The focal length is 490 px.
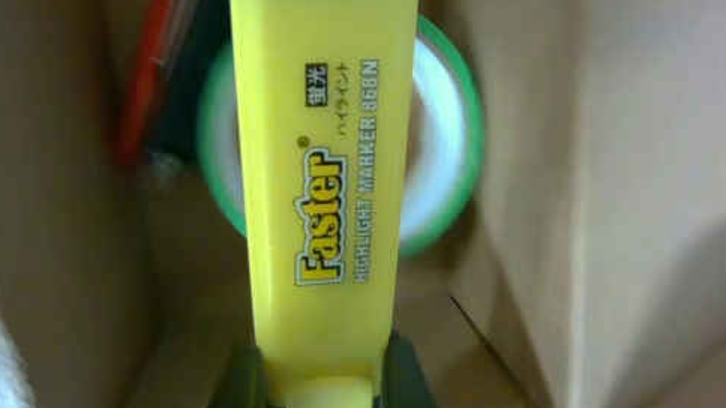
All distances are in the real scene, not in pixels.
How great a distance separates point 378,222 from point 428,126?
0.094 m

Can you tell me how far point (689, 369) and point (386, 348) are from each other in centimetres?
14.1

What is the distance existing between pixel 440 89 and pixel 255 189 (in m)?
0.103

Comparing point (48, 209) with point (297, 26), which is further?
point (48, 209)

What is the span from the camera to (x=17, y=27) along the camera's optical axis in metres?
0.130

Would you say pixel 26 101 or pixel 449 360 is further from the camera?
pixel 449 360

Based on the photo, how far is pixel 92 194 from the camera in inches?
6.38

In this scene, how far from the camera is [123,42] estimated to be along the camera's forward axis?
0.599ft

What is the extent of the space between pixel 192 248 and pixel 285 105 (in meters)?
0.158

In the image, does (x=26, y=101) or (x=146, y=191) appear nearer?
(x=26, y=101)

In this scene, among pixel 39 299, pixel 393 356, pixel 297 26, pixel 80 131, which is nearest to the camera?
pixel 297 26

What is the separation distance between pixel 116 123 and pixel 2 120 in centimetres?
6.0

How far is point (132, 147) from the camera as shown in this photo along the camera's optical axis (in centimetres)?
17.5

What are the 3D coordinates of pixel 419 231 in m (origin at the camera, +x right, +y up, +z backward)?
(0.018, -0.009, -0.167)

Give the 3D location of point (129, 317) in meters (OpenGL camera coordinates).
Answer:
(-0.089, -0.043, -0.180)

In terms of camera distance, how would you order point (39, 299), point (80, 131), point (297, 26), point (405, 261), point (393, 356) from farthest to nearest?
point (405, 261)
point (80, 131)
point (39, 299)
point (393, 356)
point (297, 26)

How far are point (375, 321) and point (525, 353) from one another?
0.104 metres

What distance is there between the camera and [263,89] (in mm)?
63

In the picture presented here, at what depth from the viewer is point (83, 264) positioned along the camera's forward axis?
0.505 feet

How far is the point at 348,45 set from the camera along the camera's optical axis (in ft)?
0.203

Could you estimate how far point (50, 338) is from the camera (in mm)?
134

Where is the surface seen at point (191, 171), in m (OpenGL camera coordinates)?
(-0.070, 0.013, -0.193)

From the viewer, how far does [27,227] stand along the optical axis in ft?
0.423
